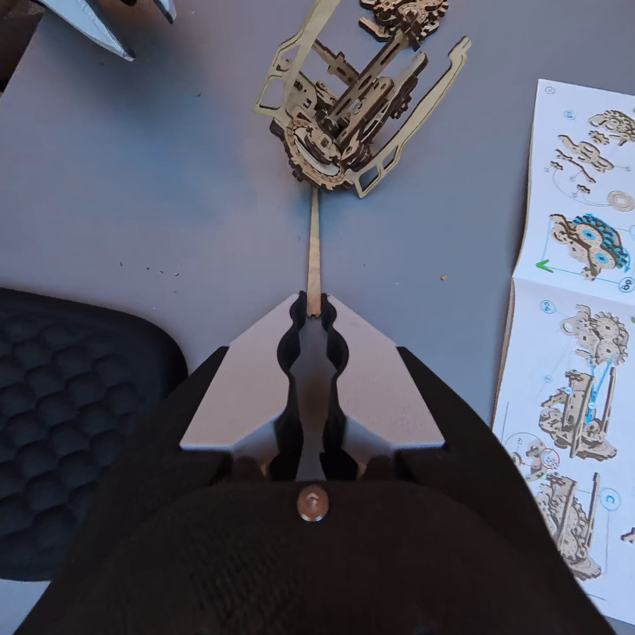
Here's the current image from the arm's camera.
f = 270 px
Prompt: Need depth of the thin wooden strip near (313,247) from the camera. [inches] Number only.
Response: 6.4

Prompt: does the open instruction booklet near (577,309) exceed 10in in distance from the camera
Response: No.

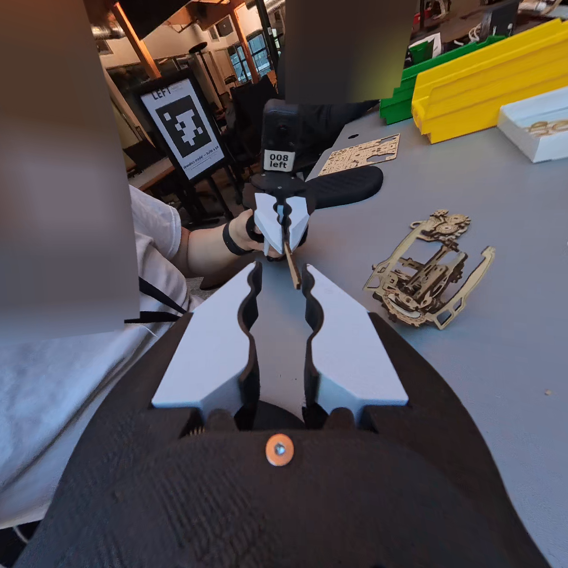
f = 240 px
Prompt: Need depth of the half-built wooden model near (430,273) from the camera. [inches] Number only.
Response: 8.8

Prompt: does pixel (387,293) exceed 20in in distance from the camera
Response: No.

